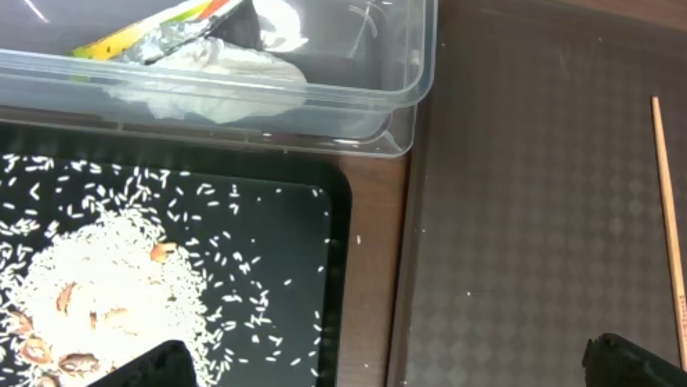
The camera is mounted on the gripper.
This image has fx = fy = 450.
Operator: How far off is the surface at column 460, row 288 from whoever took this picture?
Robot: 31.9 cm
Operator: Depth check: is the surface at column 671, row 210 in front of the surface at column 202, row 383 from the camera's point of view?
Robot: No
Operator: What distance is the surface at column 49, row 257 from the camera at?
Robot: 30.1 cm
